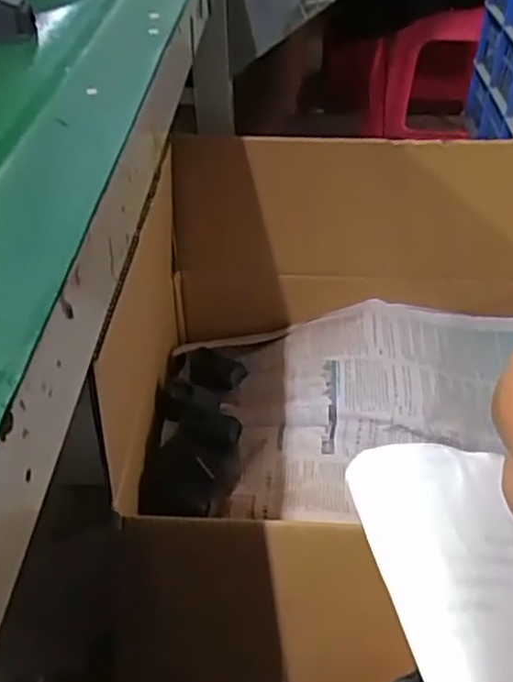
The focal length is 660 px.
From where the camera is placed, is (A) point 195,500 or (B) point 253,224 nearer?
(A) point 195,500

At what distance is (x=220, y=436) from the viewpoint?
0.72m

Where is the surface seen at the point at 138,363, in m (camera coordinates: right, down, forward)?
(-0.158, 0.030, 0.891)

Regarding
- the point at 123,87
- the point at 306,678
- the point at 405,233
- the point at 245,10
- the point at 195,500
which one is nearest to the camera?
the point at 123,87

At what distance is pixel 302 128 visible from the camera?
2.18m

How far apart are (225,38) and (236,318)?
0.36 meters

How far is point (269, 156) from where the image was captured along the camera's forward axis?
71.9 cm

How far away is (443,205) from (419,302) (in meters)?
0.14

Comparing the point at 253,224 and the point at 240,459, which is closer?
the point at 240,459

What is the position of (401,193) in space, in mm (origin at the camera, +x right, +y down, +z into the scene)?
(160, -162, 736)

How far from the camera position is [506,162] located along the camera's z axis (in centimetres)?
70.8

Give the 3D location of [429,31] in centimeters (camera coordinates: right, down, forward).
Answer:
(36.8, -66.0, 143.0)

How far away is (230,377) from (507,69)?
22.97 inches

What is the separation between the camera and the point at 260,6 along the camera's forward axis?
0.86m

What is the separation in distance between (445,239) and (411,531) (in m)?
0.65

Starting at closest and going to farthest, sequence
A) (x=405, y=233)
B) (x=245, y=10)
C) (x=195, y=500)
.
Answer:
(x=195, y=500)
(x=405, y=233)
(x=245, y=10)

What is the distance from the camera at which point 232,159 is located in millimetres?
727

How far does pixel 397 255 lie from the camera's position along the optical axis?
794 millimetres

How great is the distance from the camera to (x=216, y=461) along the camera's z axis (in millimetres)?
707

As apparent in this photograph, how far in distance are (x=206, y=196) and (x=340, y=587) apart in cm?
44.7

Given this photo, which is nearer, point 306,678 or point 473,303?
point 306,678

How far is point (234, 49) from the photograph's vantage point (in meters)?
0.92

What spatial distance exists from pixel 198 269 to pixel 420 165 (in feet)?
0.96
